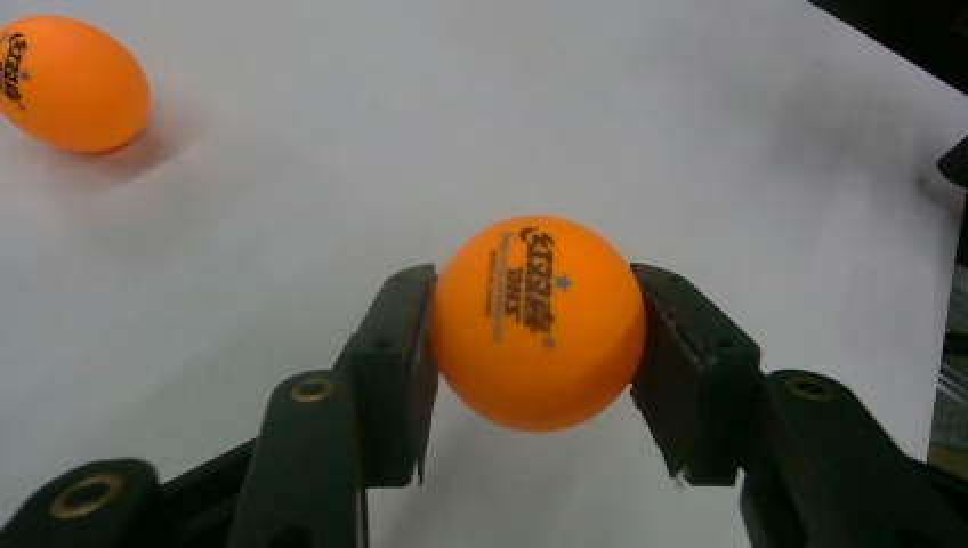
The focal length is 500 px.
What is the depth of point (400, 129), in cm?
21.1
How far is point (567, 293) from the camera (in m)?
0.07
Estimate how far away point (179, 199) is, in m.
0.17
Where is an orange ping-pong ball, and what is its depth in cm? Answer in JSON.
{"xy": [539, 309], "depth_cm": 6.8}
